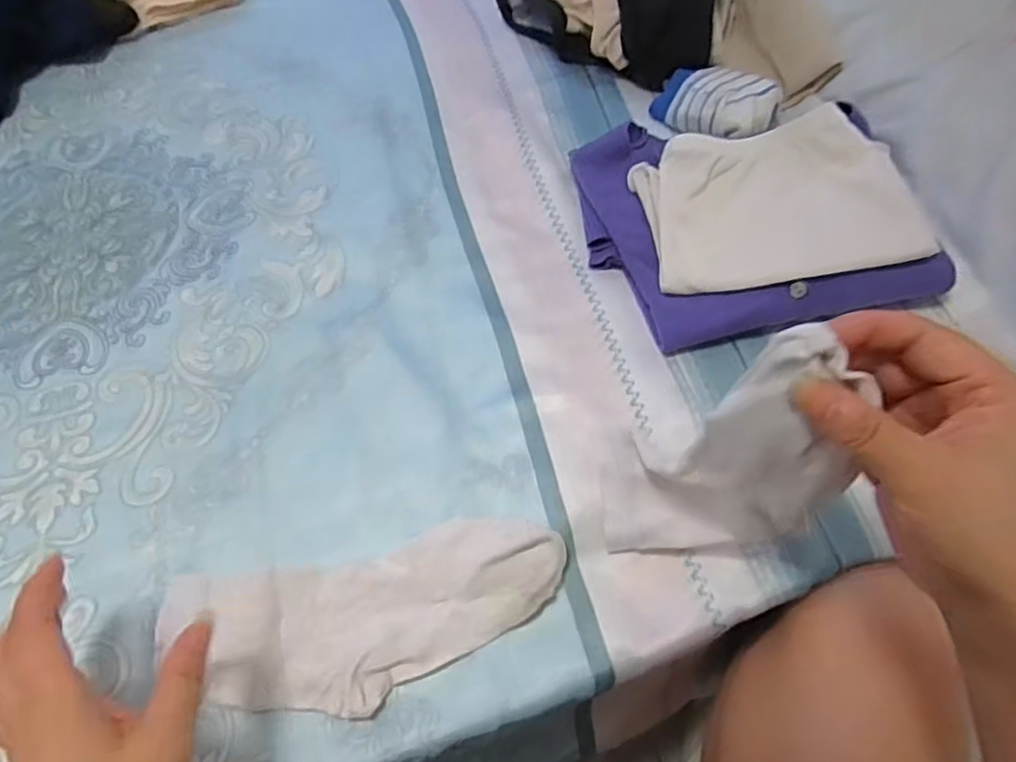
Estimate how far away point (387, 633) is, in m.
0.367
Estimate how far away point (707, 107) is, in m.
0.578
